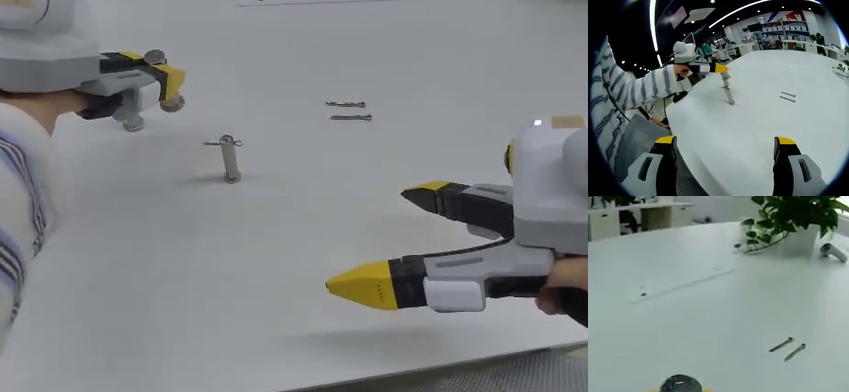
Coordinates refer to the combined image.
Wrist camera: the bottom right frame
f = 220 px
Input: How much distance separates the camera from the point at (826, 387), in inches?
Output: 9.4 inches
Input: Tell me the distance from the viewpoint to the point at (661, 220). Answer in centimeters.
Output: 324.6 centimeters
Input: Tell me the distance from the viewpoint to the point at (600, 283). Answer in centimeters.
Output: 43.9 centimeters
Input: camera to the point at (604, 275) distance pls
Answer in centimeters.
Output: 48.1 centimeters
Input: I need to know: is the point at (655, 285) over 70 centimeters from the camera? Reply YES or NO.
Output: NO
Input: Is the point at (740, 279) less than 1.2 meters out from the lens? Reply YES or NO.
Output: YES
